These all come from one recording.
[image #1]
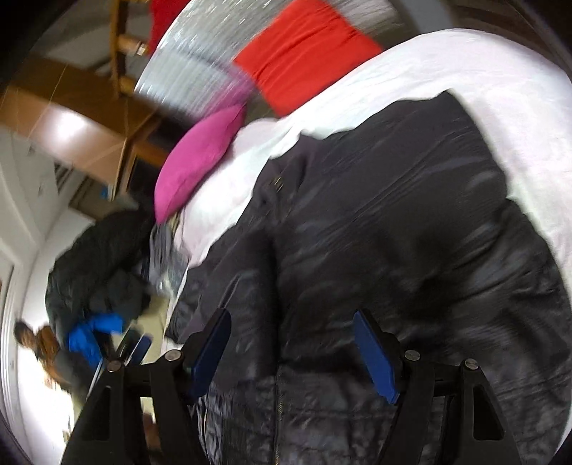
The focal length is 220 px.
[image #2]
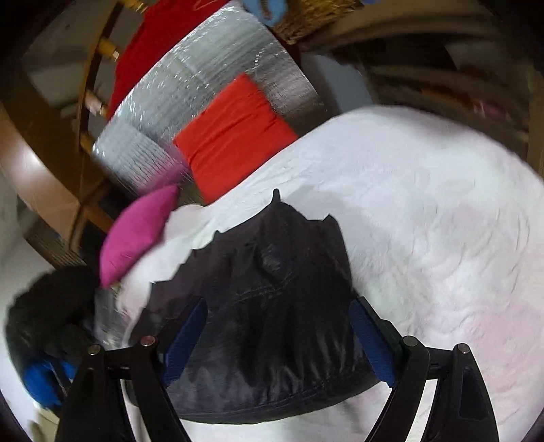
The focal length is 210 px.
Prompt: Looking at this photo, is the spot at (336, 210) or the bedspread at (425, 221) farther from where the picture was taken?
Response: The spot at (336, 210).

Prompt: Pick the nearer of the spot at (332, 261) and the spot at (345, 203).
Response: The spot at (332, 261).

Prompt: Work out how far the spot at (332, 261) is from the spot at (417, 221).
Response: Approximately 11.3 centimeters.

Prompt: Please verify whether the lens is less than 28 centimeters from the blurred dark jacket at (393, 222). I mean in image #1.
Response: Yes.

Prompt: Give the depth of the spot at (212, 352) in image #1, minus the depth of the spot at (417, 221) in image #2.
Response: -11.2 centimeters.

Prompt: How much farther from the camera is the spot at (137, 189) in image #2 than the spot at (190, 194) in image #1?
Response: 23.5 centimeters.

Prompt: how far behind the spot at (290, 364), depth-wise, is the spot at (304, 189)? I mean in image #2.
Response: Approximately 21.7 centimeters.

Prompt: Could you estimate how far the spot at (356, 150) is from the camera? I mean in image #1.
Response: Approximately 21.8 centimeters.

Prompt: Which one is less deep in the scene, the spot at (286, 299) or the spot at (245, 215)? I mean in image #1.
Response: The spot at (286, 299).

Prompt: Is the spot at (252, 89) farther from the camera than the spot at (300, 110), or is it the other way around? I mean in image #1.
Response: The spot at (252, 89).

